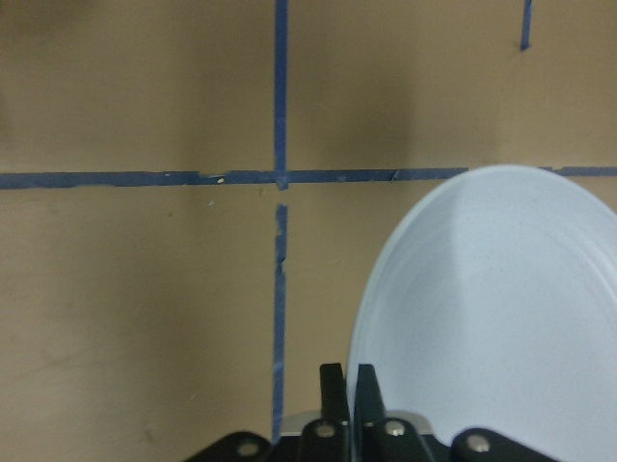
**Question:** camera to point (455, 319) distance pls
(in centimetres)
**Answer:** It's about 19.5cm away.

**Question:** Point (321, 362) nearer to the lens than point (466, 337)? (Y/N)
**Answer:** N

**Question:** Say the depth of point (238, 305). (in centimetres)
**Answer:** Its depth is about 35.3cm.

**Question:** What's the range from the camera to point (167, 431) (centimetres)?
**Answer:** 34.8cm from the camera.

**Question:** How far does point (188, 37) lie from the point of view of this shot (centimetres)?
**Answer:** Approximately 30.6cm.

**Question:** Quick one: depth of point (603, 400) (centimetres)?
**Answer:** Somewhere near 21.4cm.

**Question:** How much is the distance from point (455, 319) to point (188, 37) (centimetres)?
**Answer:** ~25.3cm

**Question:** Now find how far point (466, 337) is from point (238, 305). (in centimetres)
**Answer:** Approximately 20.1cm.

